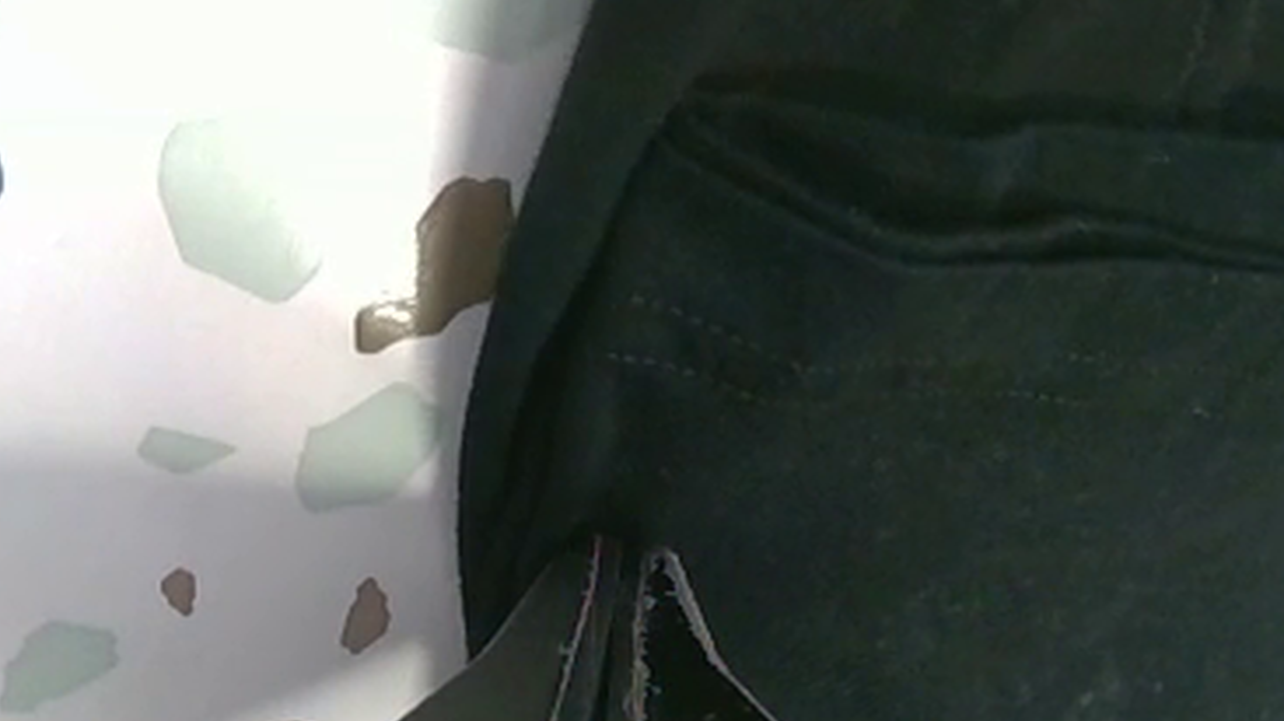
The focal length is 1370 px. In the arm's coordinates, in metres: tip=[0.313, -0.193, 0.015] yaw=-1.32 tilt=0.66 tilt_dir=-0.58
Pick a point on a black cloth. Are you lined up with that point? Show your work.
Black cloth: at (1173, 89)
Spot straight below the gripper: (596, 546)
Gap right in the picture: about 0.085 m
Gap up in the picture: about 0.041 m
Picture right, in the arm's axes = (cos(yaw), sin(yaw)) = (cos(-1.32), sin(-1.32)) = (0.248, -0.969)
Picture up, in the arm's axes = (-sin(yaw), cos(yaw)) = (0.969, 0.248)
Move = gap right * picture right + gap up * picture up = 0.085 * (0.248, -0.969) + 0.041 * (0.969, 0.248) = (0.061, -0.072) m
Target = tip + move = (0.313, -0.193) + (0.061, -0.072) = (0.374, -0.265) m
Distance to move = sqrt(0.061^2 + (-0.072)^2) = 0.094 m
Lined up (within 0.02 m)? 0.094 >= 0.02, so no
